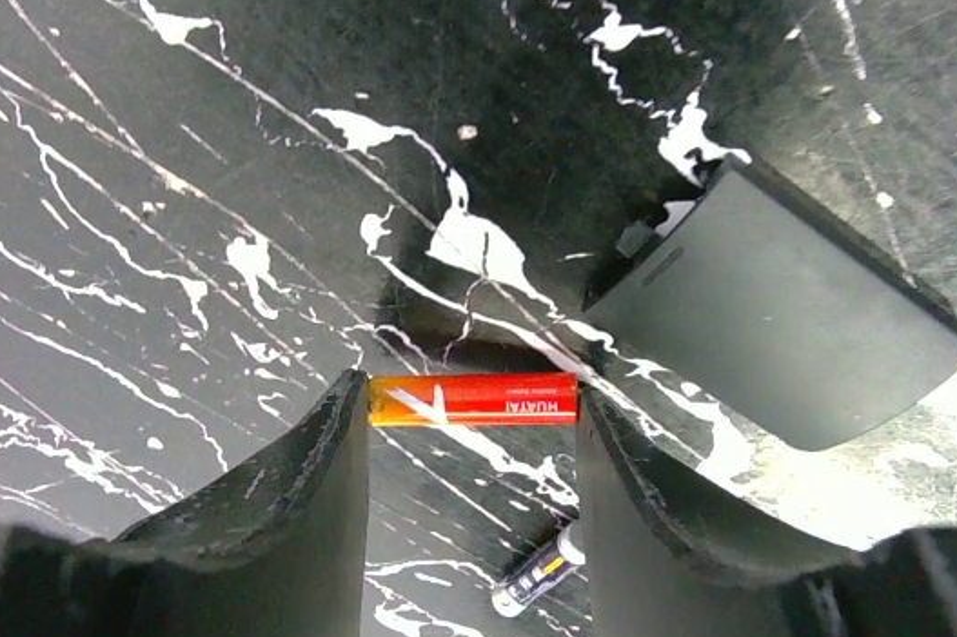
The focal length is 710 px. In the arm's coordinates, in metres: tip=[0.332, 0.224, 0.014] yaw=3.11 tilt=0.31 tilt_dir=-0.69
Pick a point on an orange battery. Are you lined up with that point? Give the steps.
Orange battery: at (462, 400)
Spot straight below the gripper: (487, 414)
Error right in the picture ≈ -0.003 m
Error up in the picture ≈ 0.010 m
Picture right, in the arm's axes = (cos(yaw), sin(yaw)) = (cos(3.11), sin(3.11)) = (-1.000, 0.032)
Picture up, in the arm's axes = (-sin(yaw), cos(yaw)) = (-0.032, -1.000)
Move = error right * picture right + error up * picture up = -0.003 * (-1.000, 0.032) + 0.010 * (-0.032, -1.000) = (0.003, -0.010) m
Goal = tip + move = (0.332, 0.224) + (0.003, -0.010) = (0.335, 0.214) m
Length of the move = sqrt(0.003^2 + (-0.010)^2) = 0.010 m
Lined up (within 0.02 m)? 0.010 < 0.02, so yes
